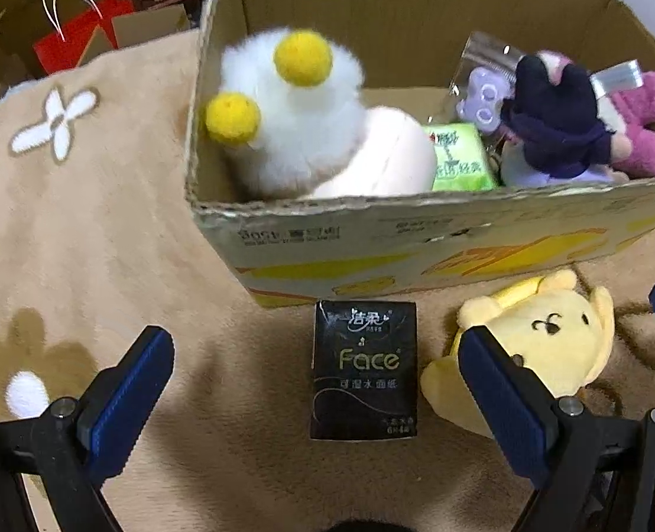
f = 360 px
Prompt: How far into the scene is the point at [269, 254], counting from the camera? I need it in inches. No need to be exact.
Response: 4 inches, roughly.

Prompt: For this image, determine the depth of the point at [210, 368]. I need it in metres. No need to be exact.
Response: That's 0.17 metres.

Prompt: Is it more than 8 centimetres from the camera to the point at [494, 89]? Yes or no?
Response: Yes.

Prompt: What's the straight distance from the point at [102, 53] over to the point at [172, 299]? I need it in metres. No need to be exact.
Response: I get 0.65 metres.

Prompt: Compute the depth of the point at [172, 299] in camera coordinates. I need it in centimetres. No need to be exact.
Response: Roughly 18 centimetres.

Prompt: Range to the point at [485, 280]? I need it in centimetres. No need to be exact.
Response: 18 centimetres or so.

